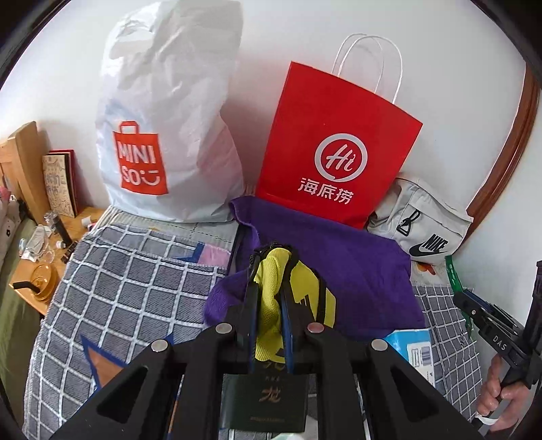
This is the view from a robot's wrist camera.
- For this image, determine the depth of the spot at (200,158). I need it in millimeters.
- 217 mm
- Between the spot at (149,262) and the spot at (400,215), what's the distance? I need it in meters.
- 0.473 m
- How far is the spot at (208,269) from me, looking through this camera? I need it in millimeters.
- 287 mm
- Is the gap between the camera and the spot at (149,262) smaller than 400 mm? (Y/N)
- Y
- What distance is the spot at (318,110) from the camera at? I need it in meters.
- 0.243 m
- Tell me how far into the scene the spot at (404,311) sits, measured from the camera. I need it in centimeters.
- 29.1 cm
